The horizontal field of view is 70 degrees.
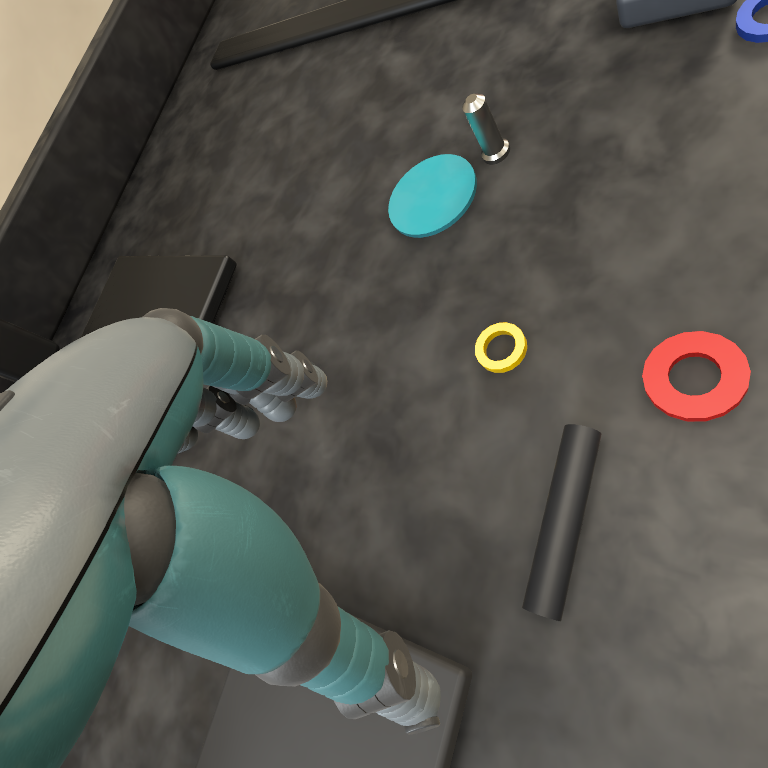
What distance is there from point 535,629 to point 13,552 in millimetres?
341

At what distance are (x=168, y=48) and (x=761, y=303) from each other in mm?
919

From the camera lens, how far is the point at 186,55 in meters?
0.90

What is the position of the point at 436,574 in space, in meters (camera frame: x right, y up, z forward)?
(0.037, -0.136, 0.394)

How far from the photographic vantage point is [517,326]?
1.422 ft

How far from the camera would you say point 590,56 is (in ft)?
1.62

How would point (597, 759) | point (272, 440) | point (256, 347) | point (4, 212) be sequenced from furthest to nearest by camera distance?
point (4, 212), point (272, 440), point (597, 759), point (256, 347)

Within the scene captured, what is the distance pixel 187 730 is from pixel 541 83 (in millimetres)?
641

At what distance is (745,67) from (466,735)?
51.6cm

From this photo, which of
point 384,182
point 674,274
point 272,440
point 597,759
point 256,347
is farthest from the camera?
point 384,182

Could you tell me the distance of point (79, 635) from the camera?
72 mm

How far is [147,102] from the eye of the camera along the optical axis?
85.9cm

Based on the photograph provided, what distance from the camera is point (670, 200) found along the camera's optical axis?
0.41m

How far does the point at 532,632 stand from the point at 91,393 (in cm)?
33.1

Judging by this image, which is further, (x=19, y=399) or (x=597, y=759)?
(x=597, y=759)

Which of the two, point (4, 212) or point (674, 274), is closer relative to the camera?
point (674, 274)

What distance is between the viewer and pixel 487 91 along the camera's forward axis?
543 millimetres

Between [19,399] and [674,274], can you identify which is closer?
[19,399]

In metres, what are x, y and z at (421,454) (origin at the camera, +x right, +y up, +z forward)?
(0.030, -0.055, 0.434)

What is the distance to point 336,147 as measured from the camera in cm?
62.9

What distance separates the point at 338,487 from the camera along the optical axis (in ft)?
1.51

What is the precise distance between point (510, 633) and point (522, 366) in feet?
0.61

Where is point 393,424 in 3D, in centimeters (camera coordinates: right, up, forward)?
(0.8, -3.4, 45.7)
